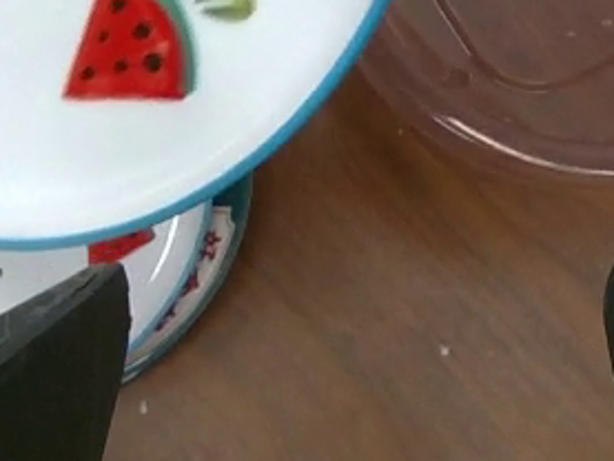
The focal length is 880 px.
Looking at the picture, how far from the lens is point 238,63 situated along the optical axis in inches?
7.17

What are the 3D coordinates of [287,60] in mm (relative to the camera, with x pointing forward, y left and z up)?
(176, 4, 34)

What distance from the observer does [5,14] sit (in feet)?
0.666

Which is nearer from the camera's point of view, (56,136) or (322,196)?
(56,136)

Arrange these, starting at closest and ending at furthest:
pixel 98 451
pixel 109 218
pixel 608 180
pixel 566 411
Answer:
pixel 98 451, pixel 109 218, pixel 608 180, pixel 566 411

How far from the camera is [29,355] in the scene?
0.362 ft

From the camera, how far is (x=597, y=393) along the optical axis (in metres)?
0.394

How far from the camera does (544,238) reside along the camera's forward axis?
405mm

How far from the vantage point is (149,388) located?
411 mm

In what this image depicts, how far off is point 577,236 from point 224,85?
26.5 centimetres

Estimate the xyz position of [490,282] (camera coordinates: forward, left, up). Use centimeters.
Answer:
(40.5, -8.6, -2.4)

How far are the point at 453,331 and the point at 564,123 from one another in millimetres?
113

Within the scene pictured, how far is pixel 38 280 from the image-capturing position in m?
0.388

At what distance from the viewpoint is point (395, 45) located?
42.3 cm

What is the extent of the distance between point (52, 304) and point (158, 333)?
25.9 cm

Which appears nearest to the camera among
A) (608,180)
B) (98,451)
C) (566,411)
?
(98,451)

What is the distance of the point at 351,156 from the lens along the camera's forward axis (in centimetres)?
41.8

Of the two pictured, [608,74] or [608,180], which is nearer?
[608,180]

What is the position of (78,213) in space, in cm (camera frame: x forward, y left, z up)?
(19.7, 5.0, 0.4)

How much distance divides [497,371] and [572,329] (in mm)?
40

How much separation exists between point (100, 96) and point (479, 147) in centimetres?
11.6

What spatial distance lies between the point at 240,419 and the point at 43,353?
11.79 inches

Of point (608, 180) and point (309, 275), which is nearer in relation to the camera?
point (608, 180)
